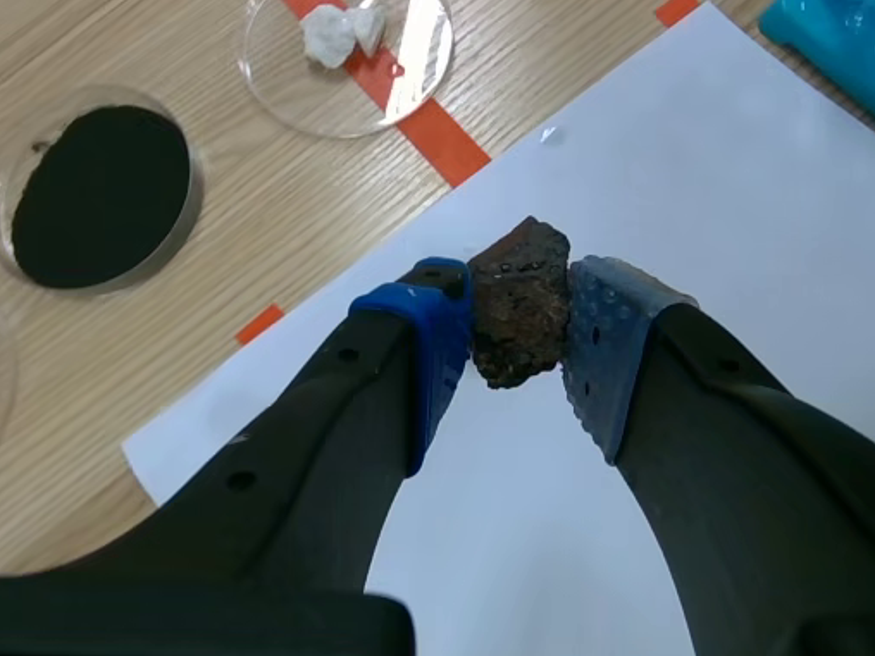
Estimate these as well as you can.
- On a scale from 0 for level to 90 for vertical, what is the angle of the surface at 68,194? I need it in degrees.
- about 3°
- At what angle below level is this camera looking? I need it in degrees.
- about 78°
